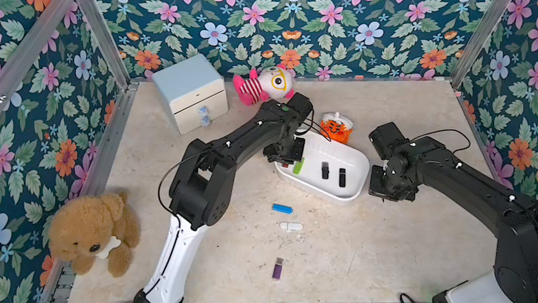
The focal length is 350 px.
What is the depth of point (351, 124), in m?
1.046
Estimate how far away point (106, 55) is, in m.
1.156
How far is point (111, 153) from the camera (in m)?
1.069
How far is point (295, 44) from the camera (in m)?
1.158
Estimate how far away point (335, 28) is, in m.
1.114
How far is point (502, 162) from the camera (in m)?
1.034
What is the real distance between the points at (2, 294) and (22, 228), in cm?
13.2
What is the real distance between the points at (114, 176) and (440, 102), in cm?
106.1
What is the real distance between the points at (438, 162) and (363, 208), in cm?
38.2
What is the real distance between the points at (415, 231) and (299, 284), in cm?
33.2
